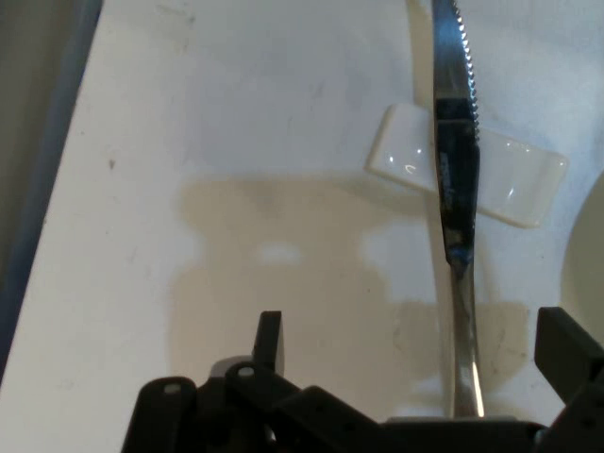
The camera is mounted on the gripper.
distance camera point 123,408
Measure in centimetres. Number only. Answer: 29.0
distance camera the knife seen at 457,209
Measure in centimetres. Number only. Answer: 24.2
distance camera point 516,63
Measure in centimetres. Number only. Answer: 24.4
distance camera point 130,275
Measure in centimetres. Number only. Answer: 28.3
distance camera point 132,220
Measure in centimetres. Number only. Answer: 28.1
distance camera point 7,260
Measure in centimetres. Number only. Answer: 56.7
